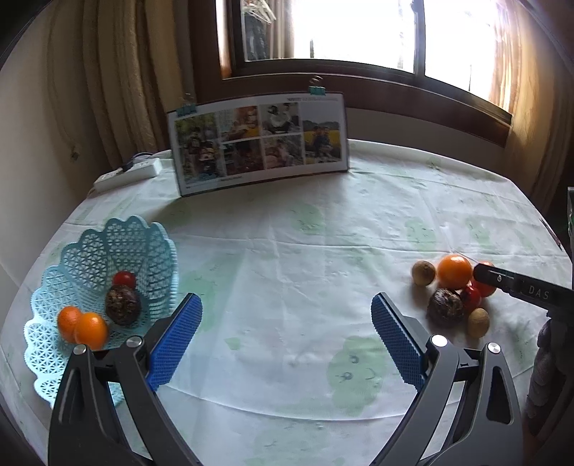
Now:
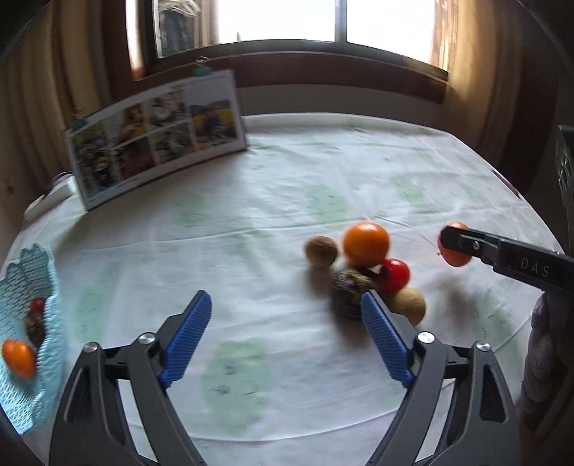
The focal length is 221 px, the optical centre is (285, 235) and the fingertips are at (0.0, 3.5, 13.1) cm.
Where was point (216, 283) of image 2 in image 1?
[341, 287]
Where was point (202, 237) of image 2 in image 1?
[323, 246]
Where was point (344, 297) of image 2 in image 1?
[441, 310]
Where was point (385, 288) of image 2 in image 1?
[466, 306]
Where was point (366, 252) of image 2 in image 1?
[456, 278]
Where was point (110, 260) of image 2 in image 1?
[220, 249]
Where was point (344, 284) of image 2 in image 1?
[442, 300]
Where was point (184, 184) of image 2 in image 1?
[294, 193]
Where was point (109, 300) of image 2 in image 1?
[226, 288]
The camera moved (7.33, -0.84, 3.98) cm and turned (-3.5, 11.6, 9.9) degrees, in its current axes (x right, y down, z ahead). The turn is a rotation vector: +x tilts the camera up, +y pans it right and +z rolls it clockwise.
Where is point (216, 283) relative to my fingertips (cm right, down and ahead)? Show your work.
Same point in image 1: (341, 287)
Lens distortion: too large to triangulate
Depth by eye ~ 16.9 cm
Right of the camera ~ -5.5 cm
Down from the camera ~ 3.8 cm
From the fingertips = (right, down, depth) - fingertips = (-5.5, 3.8, 16.9) - (0.0, 3.5, 13.1) = (-5.5, 0.3, 3.8) cm
Would the fingertips close on that exact spot? no
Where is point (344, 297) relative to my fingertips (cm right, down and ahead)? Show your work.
Same point in image 1: (441, 310)
Lens distortion: too large to triangulate
Depth by eye ~ 13.8 cm
Right of the camera ~ 3.9 cm
Down from the camera ~ 4.1 cm
From the fingertips = (right, down, depth) - fingertips = (3.9, 4.1, 13.8) - (0.0, 3.5, 13.1) = (3.9, 0.6, 0.7) cm
Would the fingertips close on that exact spot? maybe
